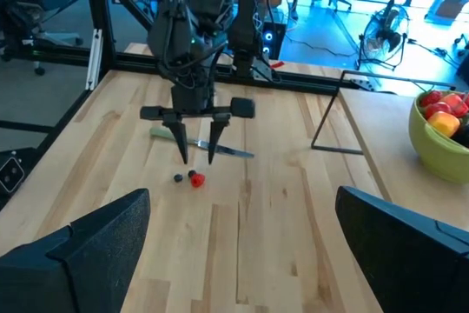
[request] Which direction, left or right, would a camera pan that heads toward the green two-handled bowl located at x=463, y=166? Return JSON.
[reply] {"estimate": "right"}
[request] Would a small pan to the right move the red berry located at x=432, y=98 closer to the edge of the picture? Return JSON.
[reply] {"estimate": "no"}
